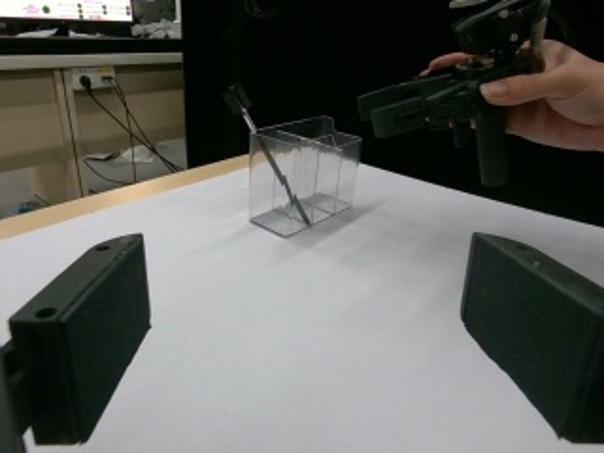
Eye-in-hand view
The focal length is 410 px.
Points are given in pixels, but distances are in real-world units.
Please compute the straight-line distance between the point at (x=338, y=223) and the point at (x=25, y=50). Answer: 113.6 centimeters.
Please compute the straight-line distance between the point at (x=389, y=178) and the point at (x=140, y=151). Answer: 137.0 centimeters.
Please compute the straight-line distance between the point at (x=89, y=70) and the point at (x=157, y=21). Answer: 56.2 centimeters.
